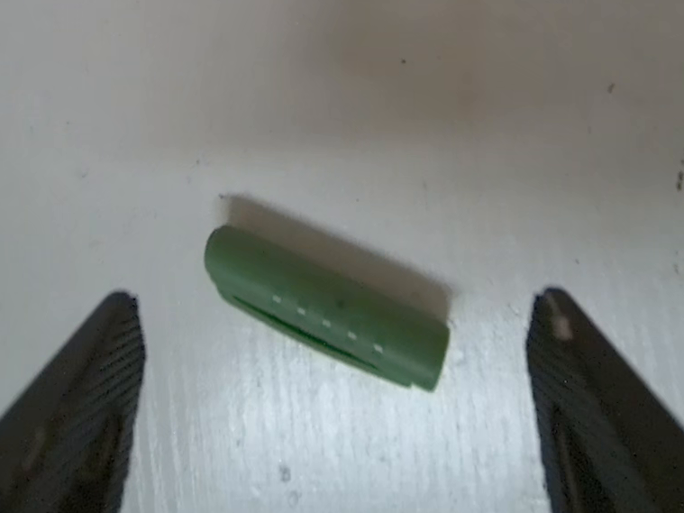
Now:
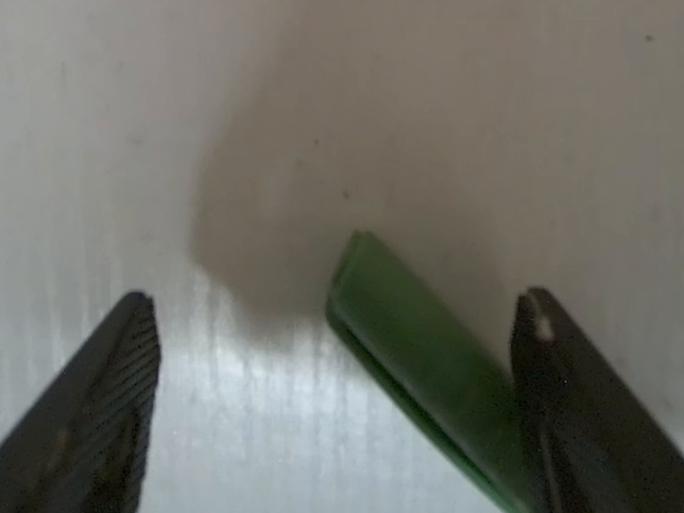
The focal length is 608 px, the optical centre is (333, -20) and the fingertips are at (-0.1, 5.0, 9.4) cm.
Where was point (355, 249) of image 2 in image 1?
[218, 233]
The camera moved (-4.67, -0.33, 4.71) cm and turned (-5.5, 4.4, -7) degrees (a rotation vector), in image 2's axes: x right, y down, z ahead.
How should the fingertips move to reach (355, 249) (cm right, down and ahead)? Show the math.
Same point in image 1: (218, 233)
Lens distortion: small
Without the rotation = (218, 233) rotated by (5.5, -4.4, 7) degrees = (147, 153)
Shift in x = 147 - 355 = -208 px
Pixels from centre = 147 - 333 = -186 px
Depth = (focal length × move right - pixels from centre × move ahead) / shift = (608 × (-4.67) - (-186) × 4.71) / (-208) = (-2839.36 - (-876.06)) / (-208) = -1963.3 / (-208) = 9.4 cm
Right of the camera ≈ 0.3 cm
Down from the camera ≈ 3.9 cm
Offset = (right, down, depth) - fingertips = (0.3, 3.9, 9.4) - (-0.1, 5.0, 9.4) = (0.4, -1.1, 0.0) cm
Would the fingertips close on that exact spot? maybe
